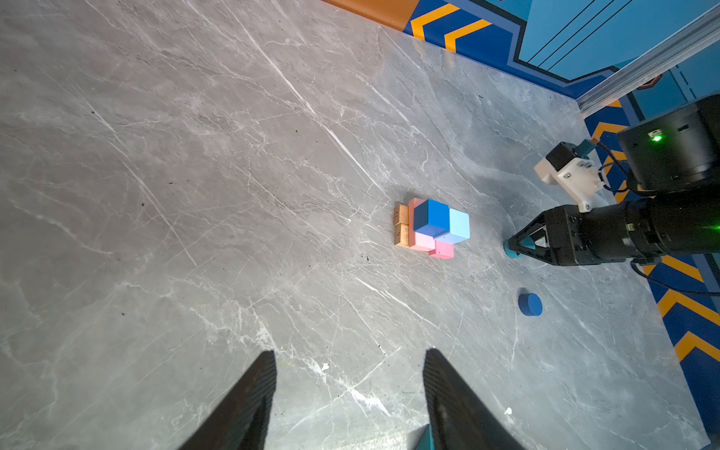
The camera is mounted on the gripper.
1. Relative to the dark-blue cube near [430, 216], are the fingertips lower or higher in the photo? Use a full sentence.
The fingertips are lower in the photo.
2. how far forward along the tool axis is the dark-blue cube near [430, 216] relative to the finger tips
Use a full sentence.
The gripper's remaining advance to be level with the dark-blue cube near [430, 216] is 196 millimetres.
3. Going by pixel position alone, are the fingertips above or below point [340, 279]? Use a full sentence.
The fingertips appear below point [340, 279] in the picture.
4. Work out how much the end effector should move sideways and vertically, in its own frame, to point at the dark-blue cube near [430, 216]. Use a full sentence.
The sideways and vertical offset from the gripper's axis to the dark-blue cube near [430, 216] is 94 millimetres to the right and 36 millimetres down.
